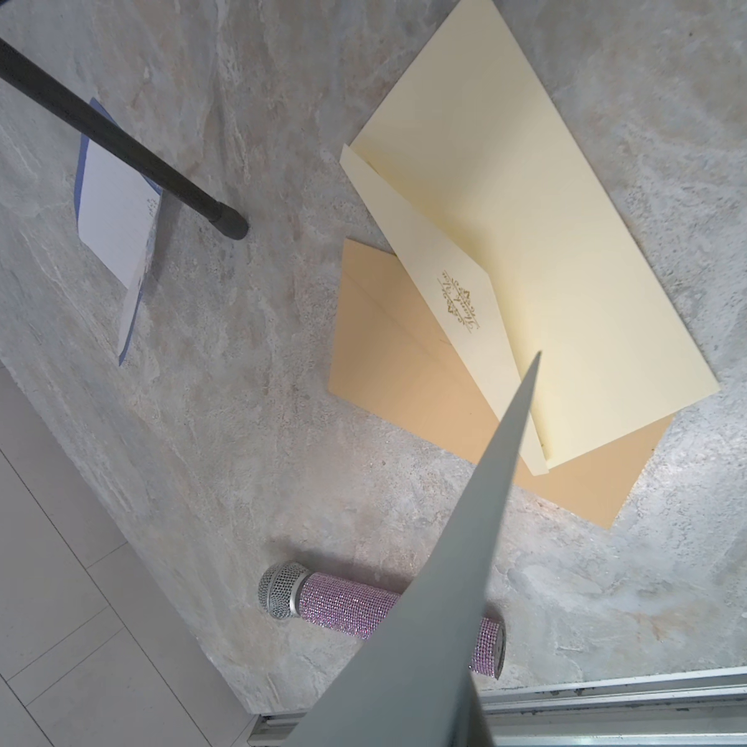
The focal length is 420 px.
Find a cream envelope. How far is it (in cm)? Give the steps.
Position in the image: (464, 164)
Endpoints: (407, 68), (626, 435)
Span in pixels = sqrt((626 - 407)^2 + (435 - 68)^2) = 427 px
Physical span ≈ 22.6 cm
Distance = focal length * physical span / span in pixels = 420 * 22.6 / 427 = 22.2 cm
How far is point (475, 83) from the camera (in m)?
0.214
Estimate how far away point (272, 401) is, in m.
0.373
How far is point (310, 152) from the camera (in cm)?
27.0
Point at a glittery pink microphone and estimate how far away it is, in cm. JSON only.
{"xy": [344, 605], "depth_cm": 36.7}
